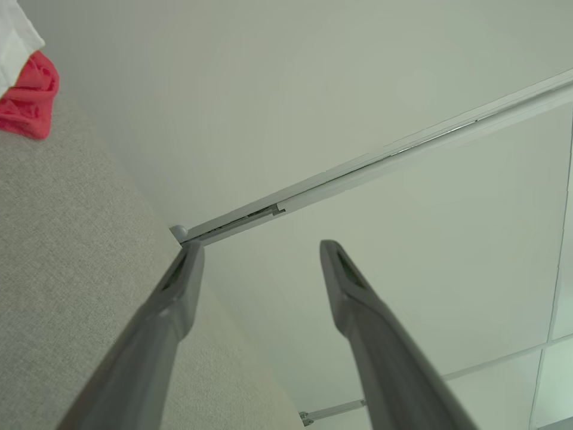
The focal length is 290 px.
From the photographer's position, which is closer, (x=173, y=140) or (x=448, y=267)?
(x=173, y=140)

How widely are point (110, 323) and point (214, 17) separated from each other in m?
0.587

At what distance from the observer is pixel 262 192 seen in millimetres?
749

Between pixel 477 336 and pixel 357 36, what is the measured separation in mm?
1121

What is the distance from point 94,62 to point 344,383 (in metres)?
1.307

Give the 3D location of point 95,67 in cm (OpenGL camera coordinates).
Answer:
(-39.3, 30.5, -57.9)

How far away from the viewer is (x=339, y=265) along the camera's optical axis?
9.2 cm

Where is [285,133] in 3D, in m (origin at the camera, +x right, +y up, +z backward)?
(-0.004, 0.189, -0.688)

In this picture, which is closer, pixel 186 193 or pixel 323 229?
pixel 186 193

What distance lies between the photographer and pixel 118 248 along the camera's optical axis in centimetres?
28.0

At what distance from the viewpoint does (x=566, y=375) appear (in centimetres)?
135.5

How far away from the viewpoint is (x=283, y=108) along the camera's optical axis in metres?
0.663

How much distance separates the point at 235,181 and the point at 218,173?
0.045 metres

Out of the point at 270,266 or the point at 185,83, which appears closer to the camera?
the point at 185,83

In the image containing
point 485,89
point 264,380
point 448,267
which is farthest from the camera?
point 448,267

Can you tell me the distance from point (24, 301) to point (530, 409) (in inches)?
85.41

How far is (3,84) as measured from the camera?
16.9 cm

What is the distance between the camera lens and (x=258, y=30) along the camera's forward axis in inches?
23.21

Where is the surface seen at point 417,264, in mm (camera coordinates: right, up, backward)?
(402, -152, -913)

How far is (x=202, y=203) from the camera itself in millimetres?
744

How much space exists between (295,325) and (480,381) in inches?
38.44

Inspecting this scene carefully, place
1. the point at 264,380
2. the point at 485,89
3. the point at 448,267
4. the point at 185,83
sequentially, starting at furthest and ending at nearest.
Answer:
the point at 448,267 → the point at 485,89 → the point at 185,83 → the point at 264,380

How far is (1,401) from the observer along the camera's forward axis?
133mm
